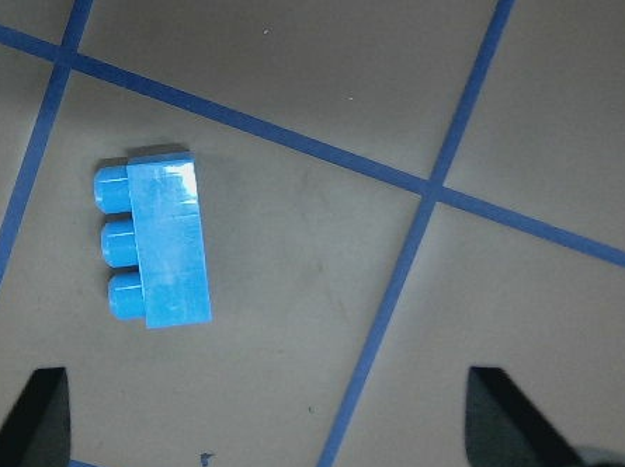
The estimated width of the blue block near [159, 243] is 57 mm.
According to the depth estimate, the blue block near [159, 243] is 366 mm from the camera.
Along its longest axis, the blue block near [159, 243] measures 97 mm.
